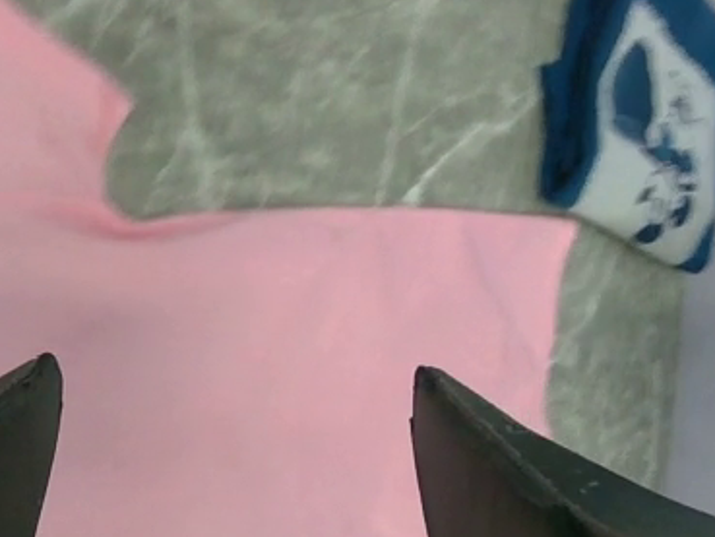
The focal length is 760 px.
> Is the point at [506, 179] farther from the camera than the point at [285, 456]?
Yes.
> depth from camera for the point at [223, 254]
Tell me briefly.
Its depth is about 14.4 inches.
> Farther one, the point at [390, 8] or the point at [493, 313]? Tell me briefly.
The point at [493, 313] is further away.
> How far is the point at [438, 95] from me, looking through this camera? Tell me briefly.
The depth is 18.3 inches.
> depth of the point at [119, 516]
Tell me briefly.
Roughly 13.2 inches.
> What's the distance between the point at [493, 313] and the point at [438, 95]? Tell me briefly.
Around 5.9 inches.
